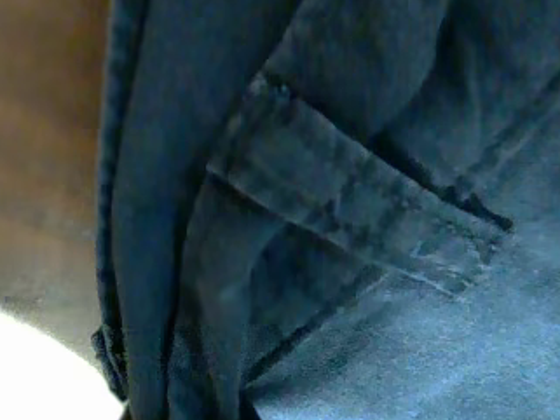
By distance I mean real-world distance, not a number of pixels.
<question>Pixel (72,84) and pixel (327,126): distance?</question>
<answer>3.5 centimeters</answer>
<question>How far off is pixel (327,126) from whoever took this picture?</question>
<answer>8.0 centimeters</answer>
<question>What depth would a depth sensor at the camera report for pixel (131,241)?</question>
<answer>7.7 centimeters</answer>
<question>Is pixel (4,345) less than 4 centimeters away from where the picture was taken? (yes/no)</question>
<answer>No</answer>
